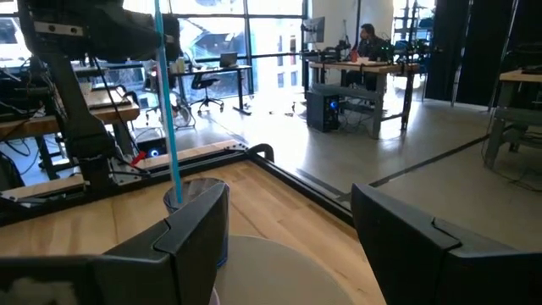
Find the real distance, not the image one, between the spot at pixel (406, 277) and the spot at pixel (382, 173). [m] Digits only. 2.59
Find the real distance, not the image one, between the spot at pixel (312, 23) and the spot at pixel (375, 210). [m] Digits only. 4.42
Find the real distance, not the image one, between the spot at pixel (94, 191) and the spot at pixel (381, 97). [m] Digits only. 3.15
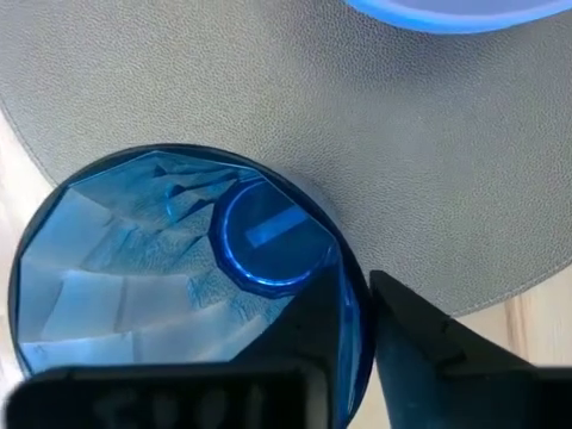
Find the real distance, not the image one, between the spot at pixel (557, 49) and the spot at pixel (44, 190). [m] Digits only. 0.27
Find the real distance, not the image one, between the spot at pixel (283, 207) and the spot at pixel (383, 23). [m] Digits only. 0.10
Find the real distance, not the image one, between the spot at pixel (23, 137) and the spot at pixel (42, 33). [m] Digits only. 0.05
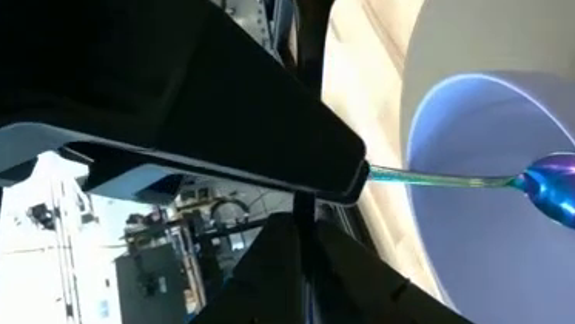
Find the real distance, not the image one, between the spot at pixel (460, 104) and the spot at pixel (215, 244). [m] Digits only. 3.33
Find the real distance, not the image one, between the spot at pixel (201, 116) and the spot at pixel (472, 273). [m] Digits only. 0.25
Find the real distance, not the image one, between the spot at pixel (529, 246) and the spot at pixel (376, 278). [m] Digits only. 0.25
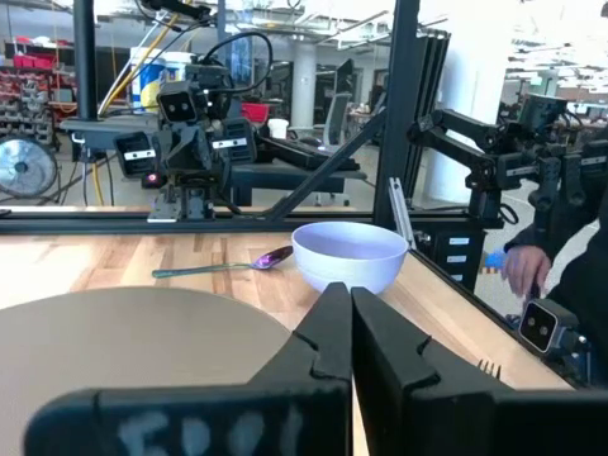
Find the real distance, not the image one, between the spot at pixel (597, 84) and the spot at pixel (86, 246). [m] Digits only. 3.98
Find the real distance, not the image one, between the spot at pixel (478, 260) and the spot at pixel (290, 199). [m] Digits only. 0.48
Find the real distance, not the image one, between the spot at pixel (23, 343) and the spot at pixel (185, 212). [m] Digits only. 0.38
